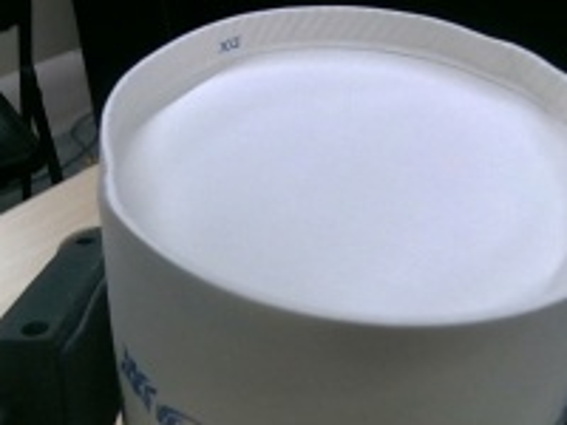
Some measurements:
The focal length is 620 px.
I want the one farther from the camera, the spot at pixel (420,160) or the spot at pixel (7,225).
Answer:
I think the spot at pixel (7,225).
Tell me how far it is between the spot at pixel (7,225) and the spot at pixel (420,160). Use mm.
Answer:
431 millimetres or so.
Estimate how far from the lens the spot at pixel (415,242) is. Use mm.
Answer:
Its depth is about 65 millimetres.
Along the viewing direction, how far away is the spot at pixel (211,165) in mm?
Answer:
Its depth is about 72 millimetres.
